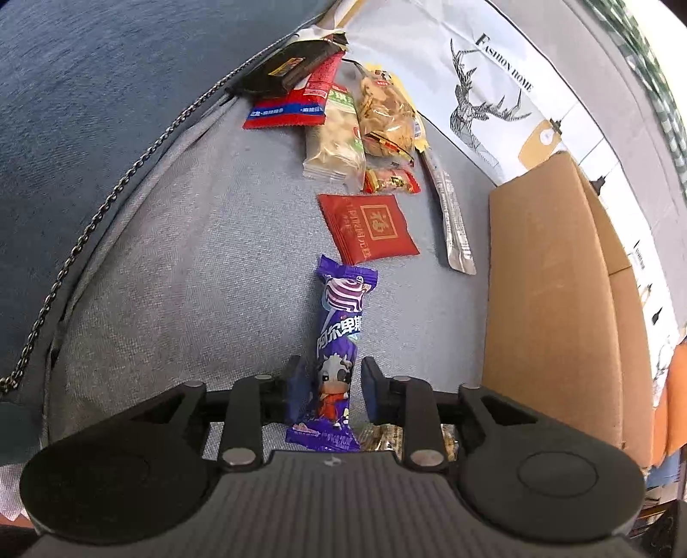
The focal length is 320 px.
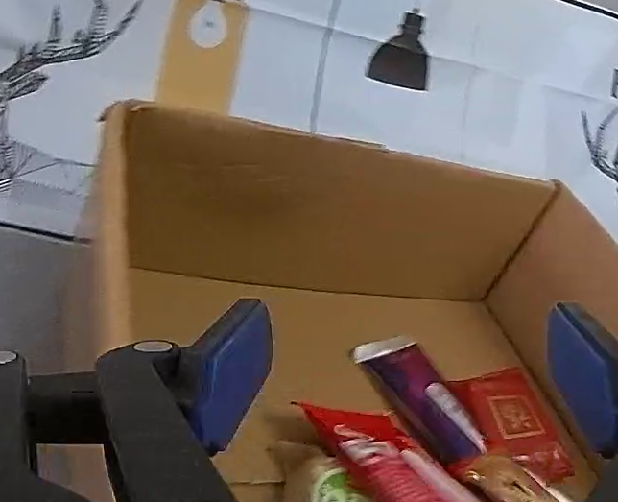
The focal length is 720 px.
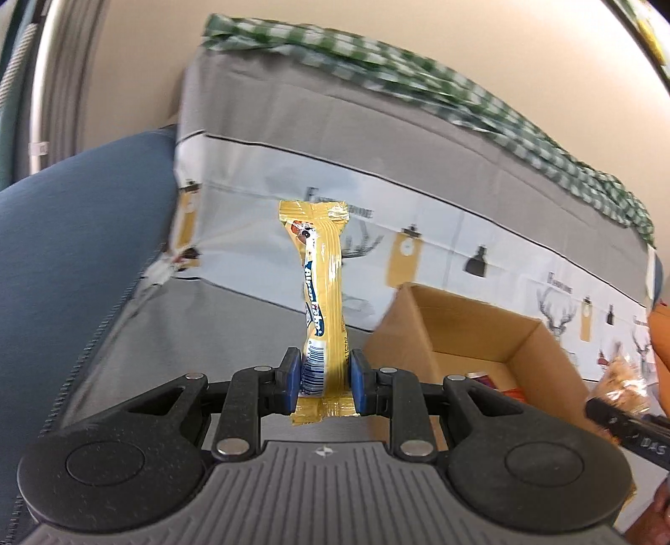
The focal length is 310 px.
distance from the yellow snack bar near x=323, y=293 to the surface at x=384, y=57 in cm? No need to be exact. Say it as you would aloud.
fifty-five centimetres

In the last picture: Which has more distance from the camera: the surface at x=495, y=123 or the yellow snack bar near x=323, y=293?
the surface at x=495, y=123

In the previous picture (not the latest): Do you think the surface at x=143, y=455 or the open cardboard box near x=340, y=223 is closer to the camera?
the surface at x=143, y=455

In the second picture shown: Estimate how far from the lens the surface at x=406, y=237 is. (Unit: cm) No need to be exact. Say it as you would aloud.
forty-two centimetres

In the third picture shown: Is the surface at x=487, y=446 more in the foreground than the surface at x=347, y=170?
yes

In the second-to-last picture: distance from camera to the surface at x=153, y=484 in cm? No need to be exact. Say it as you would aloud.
seven centimetres

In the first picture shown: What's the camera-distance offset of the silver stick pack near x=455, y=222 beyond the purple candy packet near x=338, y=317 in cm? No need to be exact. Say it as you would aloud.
thirteen centimetres

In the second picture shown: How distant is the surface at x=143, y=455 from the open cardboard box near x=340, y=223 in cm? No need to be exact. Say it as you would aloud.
thirty-three centimetres

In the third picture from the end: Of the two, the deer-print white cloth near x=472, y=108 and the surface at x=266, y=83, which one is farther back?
the deer-print white cloth near x=472, y=108

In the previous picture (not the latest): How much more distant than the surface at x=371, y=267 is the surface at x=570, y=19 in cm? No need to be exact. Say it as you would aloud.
twenty centimetres

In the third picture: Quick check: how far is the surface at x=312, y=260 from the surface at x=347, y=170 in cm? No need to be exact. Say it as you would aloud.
forty-six centimetres

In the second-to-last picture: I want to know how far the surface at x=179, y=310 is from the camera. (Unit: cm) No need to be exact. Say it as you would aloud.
thirty-eight centimetres

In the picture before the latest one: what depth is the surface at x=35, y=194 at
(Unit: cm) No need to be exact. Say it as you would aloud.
forty-four centimetres

